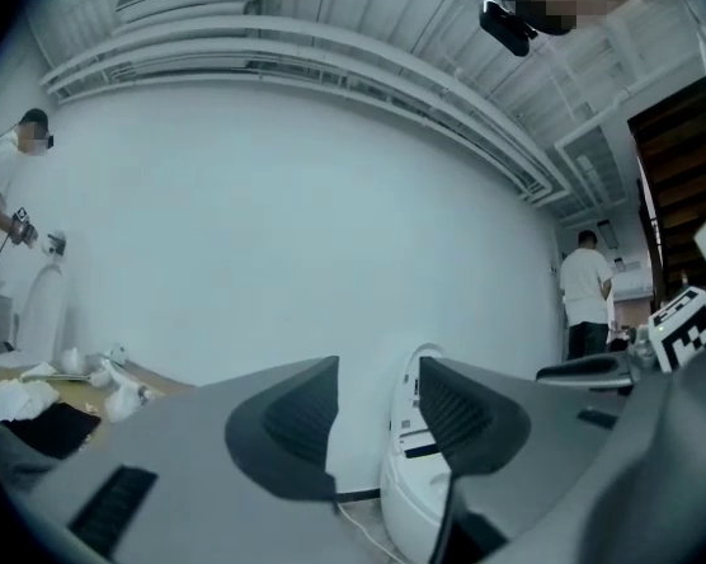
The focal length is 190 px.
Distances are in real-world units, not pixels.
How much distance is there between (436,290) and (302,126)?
1341mm

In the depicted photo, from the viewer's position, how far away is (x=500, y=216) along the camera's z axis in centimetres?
136.4

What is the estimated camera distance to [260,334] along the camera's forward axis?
2.693 ft

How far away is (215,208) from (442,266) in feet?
4.309

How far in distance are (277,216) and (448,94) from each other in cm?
145.5

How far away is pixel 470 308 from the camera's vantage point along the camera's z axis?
112.1 centimetres

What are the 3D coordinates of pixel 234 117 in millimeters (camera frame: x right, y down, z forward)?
(-802, -1031, 895)

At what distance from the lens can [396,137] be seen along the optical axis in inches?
46.21

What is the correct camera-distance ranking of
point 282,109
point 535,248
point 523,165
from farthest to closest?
point 535,248 > point 523,165 > point 282,109

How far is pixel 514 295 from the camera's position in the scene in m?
1.267

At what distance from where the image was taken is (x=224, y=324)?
0.787m

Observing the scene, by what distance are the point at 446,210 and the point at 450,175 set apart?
0.359m

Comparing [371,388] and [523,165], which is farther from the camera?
[523,165]

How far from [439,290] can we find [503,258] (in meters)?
0.774

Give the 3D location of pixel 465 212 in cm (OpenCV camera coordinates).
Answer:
(84.1, -51.8, 123.6)

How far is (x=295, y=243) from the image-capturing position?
0.911 m

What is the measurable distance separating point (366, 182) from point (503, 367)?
164.7 cm

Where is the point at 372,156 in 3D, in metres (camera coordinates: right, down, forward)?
(0.114, -0.815, 1.094)

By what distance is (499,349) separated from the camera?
1.149 metres

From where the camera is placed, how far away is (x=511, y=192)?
1490 mm

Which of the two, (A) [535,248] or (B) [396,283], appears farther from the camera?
(A) [535,248]

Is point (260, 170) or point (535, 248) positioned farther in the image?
point (535, 248)

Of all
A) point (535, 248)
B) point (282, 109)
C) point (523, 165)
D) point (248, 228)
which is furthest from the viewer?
point (535, 248)
